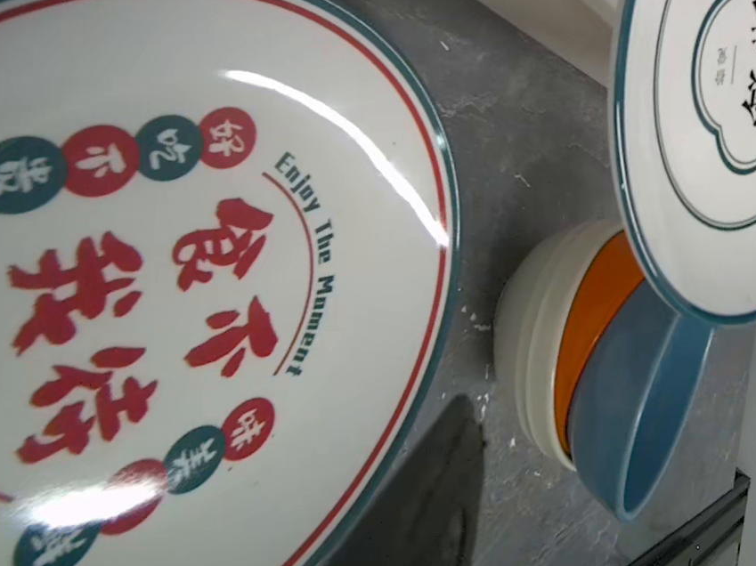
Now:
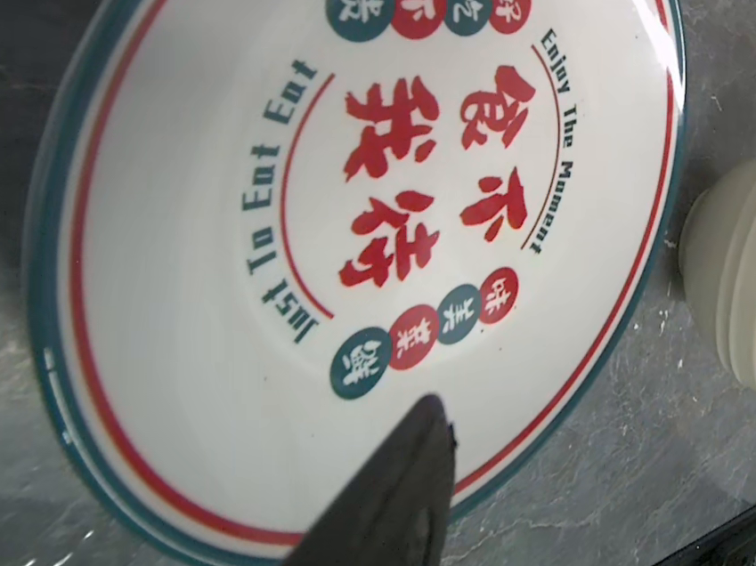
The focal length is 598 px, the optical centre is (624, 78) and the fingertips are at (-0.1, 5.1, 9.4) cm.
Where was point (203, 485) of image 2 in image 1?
out of view
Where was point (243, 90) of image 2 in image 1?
out of view
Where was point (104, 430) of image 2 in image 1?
out of view
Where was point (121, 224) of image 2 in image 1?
out of view
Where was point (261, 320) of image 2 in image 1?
out of view
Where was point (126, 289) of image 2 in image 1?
out of view
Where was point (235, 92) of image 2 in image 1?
out of view
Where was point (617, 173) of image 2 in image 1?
[385, 283]
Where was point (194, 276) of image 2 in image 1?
out of view
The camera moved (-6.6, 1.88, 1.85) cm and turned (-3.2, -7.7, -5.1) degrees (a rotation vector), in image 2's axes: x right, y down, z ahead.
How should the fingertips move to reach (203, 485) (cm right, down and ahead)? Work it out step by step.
Same point in image 1: out of view, so can't triangulate
Depth: about 13.0 cm
Right of the camera: about -9.2 cm
Down from the camera: about 8.3 cm
From the fingertips = (right, down, depth) - fingertips = (-9.2, 8.3, 13.0) - (-0.1, 5.1, 9.4) = (-9.1, 3.2, 3.6) cm
Between the fingers? no
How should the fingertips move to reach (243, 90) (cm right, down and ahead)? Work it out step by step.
Same point in image 1: out of view, so can't triangulate
Depth: about 13.4 cm
Right of the camera = (x - centre x) * depth / focal length = (243 - 624) * 13.4 / 598 = -8.5 cm
Down from the camera = (y - centre y) * depth / focal length = (90 - 78) * 13.4 / 598 = 0.3 cm
From the fingertips = (right, down, depth) - fingertips = (-8.5, 0.3, 13.4) - (-0.1, 5.1, 9.4) = (-8.4, -4.8, 4.0) cm
Between the fingers? no
